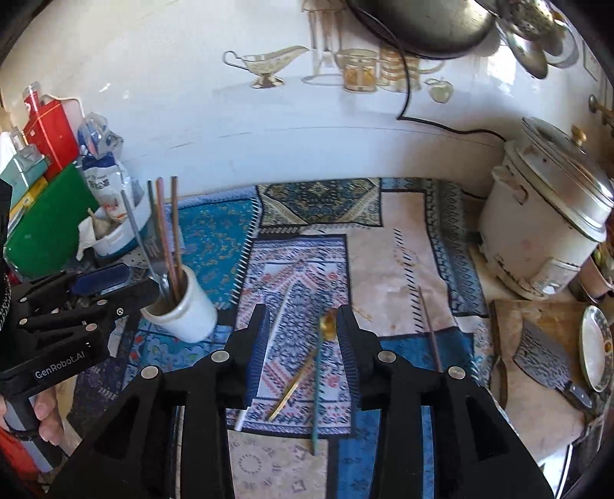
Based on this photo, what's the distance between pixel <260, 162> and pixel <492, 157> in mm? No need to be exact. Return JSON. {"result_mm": 472}
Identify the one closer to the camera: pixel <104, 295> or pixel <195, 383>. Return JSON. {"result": "pixel <195, 383>"}
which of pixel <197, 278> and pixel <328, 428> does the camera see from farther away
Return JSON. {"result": "pixel <197, 278>"}
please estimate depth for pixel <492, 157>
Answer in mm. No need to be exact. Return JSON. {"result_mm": 331}
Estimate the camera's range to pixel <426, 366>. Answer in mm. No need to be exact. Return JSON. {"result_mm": 266}
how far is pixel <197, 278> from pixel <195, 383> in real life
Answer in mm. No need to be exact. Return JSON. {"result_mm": 366}
